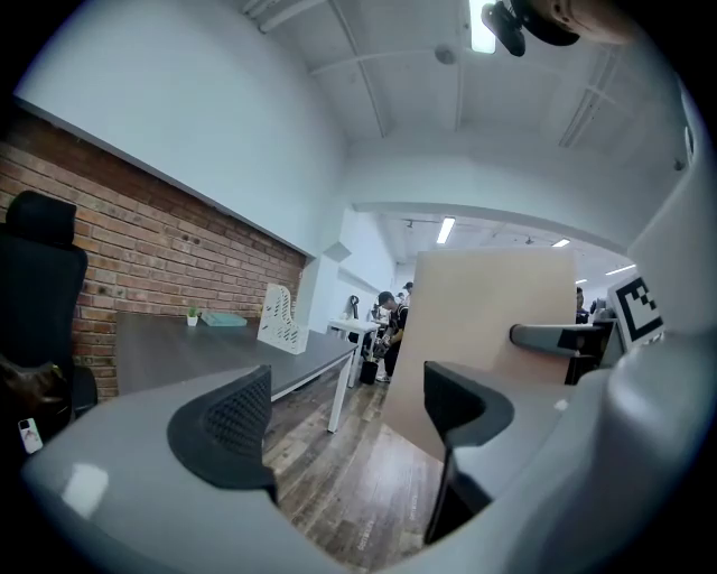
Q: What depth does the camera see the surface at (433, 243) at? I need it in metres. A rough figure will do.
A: Approx. 4.6 metres
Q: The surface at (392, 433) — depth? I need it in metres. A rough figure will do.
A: Approx. 1.2 metres
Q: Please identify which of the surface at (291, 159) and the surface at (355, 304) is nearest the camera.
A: The surface at (291, 159)
